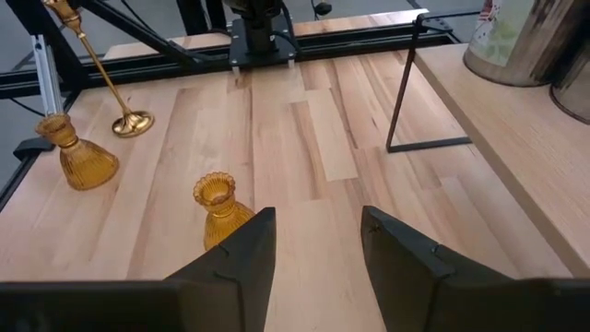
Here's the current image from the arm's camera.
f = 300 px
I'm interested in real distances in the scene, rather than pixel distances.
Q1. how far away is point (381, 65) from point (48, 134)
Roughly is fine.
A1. 53 centimeters

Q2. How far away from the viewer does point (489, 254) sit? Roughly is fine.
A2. 30 centimeters

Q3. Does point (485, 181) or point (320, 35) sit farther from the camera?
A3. Point (320, 35)

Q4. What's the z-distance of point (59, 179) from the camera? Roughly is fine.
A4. 42 centimeters

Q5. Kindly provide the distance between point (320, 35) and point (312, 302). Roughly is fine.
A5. 52 centimeters

